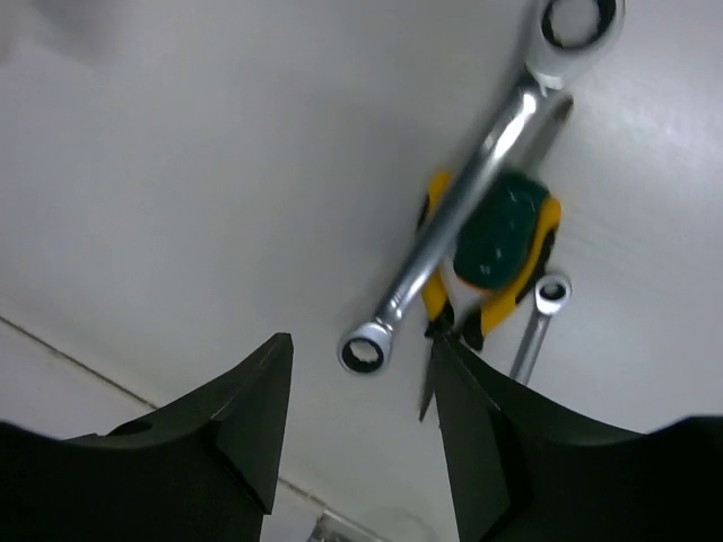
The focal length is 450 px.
The small wrench at pixel x=531, y=343 is it farther from camera than the pliers at pixel x=543, y=239? Answer: yes
How far is the point at x=436, y=125 from the desk at pixel x=170, y=147? (in cm) Roughly is fine. Use a full sentence. Answer: distance from the point at x=436, y=125 to the desk at pixel x=170, y=147 is roughly 16 cm
Give me the depth of the desk at pixel x=170, y=147. (in cm) Roughly is fine. Use a full sentence. Answer: In camera coordinates, the desk at pixel x=170, y=147 has a depth of 27 cm.
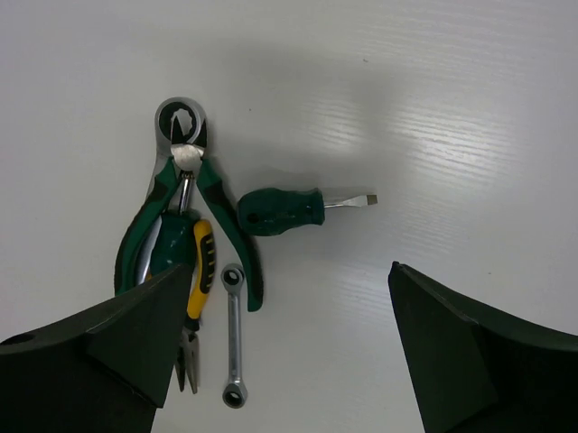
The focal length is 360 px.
The point at x=21, y=227 is it farther from camera than the green pliers at pixel x=231, y=224? Answer: yes
How far is the silver wrench at pixel x=179, y=122 from the small wrench at pixel x=233, y=335? (in cm) Roughly is fine. Use a full sentence. Answer: distance from the silver wrench at pixel x=179, y=122 to the small wrench at pixel x=233, y=335 is roughly 18 cm
Give me the depth of the small wrench at pixel x=233, y=335. (in cm) Roughly is fine. Use a full sentence. Answer: In camera coordinates, the small wrench at pixel x=233, y=335 has a depth of 30 cm.
